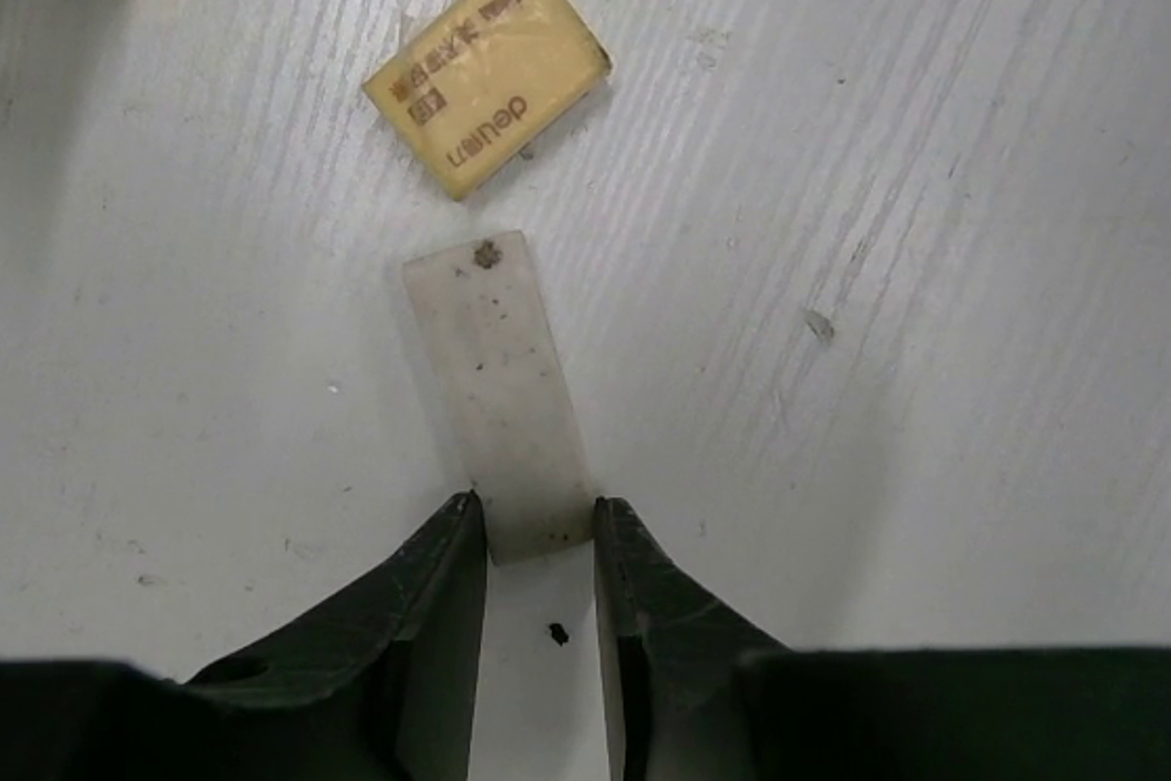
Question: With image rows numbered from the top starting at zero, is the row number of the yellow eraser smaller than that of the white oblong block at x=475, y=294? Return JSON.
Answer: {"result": "yes"}

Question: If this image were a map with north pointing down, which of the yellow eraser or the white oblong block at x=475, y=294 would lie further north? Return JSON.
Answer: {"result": "the white oblong block"}

